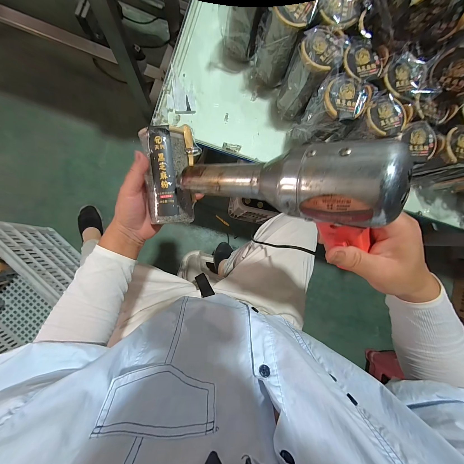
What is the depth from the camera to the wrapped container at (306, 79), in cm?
37.5
